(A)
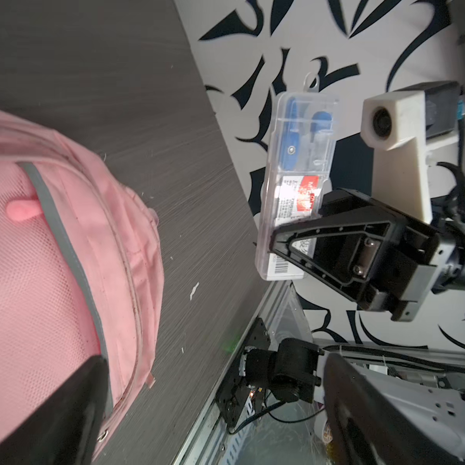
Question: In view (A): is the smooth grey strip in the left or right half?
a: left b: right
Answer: a

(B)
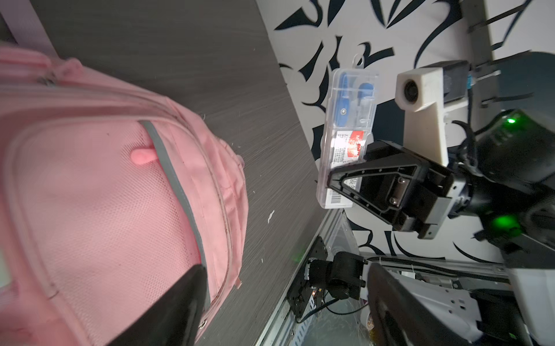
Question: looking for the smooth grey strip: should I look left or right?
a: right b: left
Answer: b

